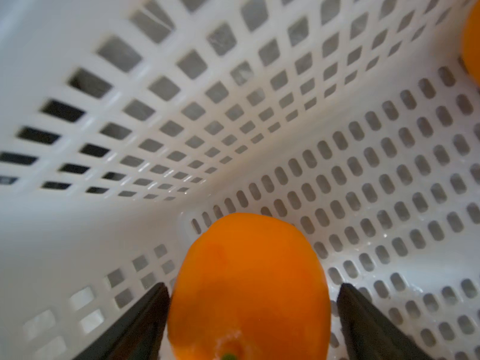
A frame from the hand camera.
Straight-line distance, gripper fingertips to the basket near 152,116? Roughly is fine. 3 in
